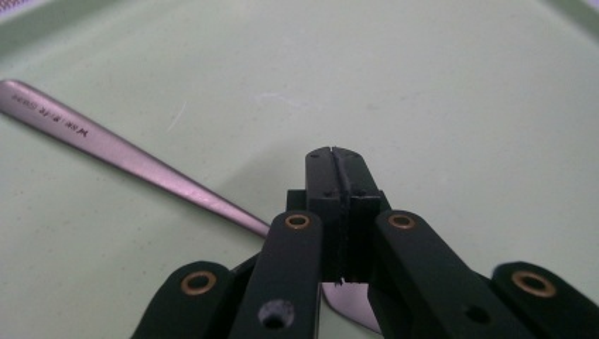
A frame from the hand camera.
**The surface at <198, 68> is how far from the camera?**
5.1 in.

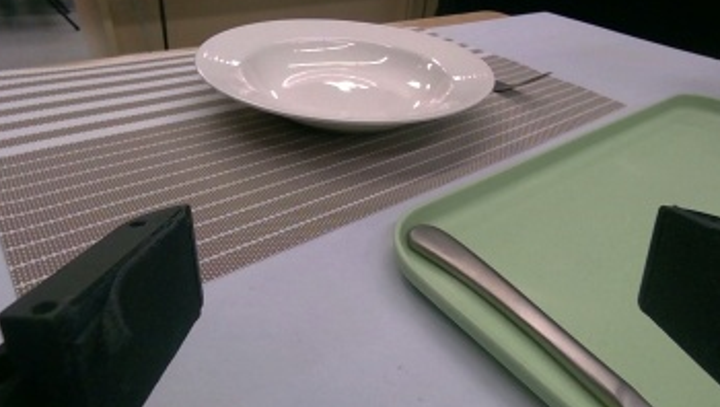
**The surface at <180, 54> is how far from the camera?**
16.4 in.

